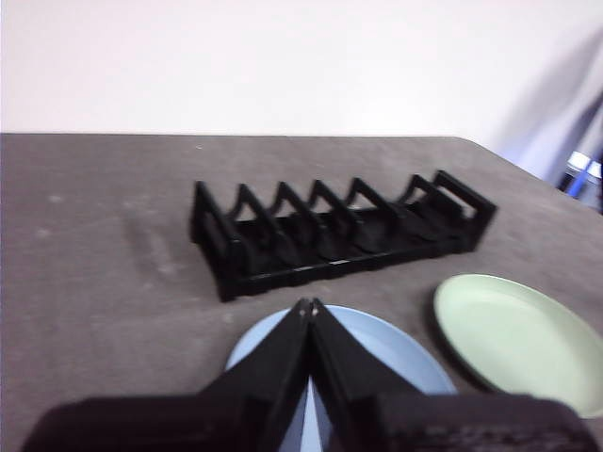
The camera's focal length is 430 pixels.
<question>To get the blue plate at 394,350 over to the green plate at 518,340, would it have to go right or left in the image?</question>
<answer>Right</answer>
<question>As seen in this image, should the gripper go up or down to move toward the green plate at 518,340?</question>
<answer>Down</answer>
